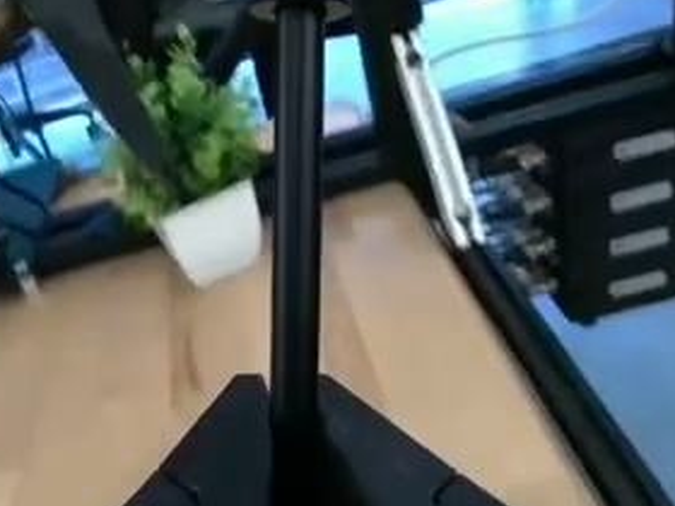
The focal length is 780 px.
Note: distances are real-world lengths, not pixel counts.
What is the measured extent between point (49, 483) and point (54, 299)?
195 millimetres

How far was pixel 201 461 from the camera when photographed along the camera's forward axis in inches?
2.96

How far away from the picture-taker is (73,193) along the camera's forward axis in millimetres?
692

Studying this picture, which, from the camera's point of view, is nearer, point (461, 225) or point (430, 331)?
point (430, 331)

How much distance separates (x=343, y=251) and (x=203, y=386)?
0.153m

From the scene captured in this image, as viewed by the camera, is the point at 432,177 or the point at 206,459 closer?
the point at 206,459

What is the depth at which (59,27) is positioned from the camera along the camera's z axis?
0.192 metres

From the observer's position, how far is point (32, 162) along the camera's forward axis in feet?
2.391

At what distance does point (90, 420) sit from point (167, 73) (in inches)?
8.77

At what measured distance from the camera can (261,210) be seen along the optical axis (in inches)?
23.53

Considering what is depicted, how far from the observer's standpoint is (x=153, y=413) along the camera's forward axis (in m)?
0.461

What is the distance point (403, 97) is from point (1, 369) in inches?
13.74

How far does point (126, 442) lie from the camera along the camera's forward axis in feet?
1.452

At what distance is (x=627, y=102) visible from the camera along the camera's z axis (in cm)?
63.5

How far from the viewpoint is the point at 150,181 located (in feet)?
1.639

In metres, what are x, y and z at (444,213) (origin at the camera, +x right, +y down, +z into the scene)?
(0.070, -0.027, 0.557)

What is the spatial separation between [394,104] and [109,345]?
0.272 m

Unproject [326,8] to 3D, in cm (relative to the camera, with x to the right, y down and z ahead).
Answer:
(-0.2, -3.0, 9.7)

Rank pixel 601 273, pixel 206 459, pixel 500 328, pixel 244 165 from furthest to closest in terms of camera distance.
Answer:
1. pixel 601 273
2. pixel 244 165
3. pixel 500 328
4. pixel 206 459

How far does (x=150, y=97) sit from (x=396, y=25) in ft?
0.620

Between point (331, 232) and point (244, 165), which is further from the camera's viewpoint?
point (331, 232)

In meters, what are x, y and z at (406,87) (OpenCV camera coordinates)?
(0.046, -0.116, 0.571)

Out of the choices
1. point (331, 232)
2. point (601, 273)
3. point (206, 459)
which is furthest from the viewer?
point (601, 273)
